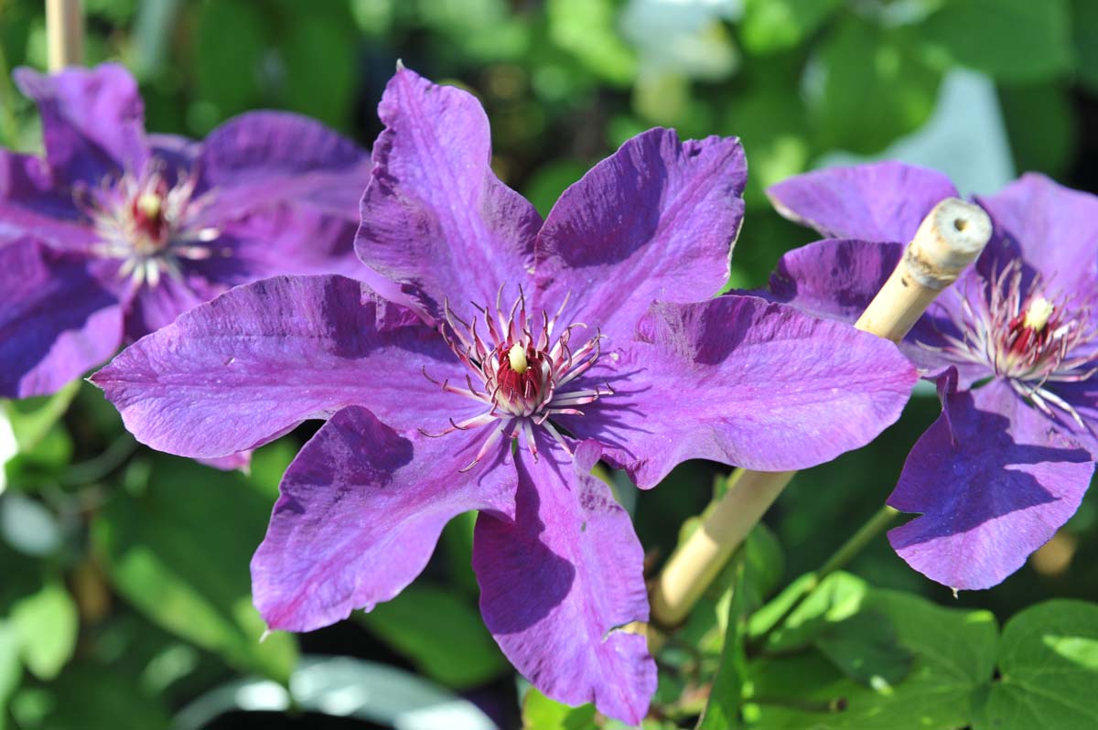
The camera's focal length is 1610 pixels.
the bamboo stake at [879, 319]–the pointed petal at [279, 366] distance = 9.3 centimeters
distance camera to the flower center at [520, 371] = 26.0 centimeters
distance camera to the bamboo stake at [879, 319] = 24.5 centimeters
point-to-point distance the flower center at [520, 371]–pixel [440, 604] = 18.0 centimeters
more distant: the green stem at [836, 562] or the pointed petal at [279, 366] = the green stem
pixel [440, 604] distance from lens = 42.7 centimeters
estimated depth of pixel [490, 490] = 25.5 centimeters
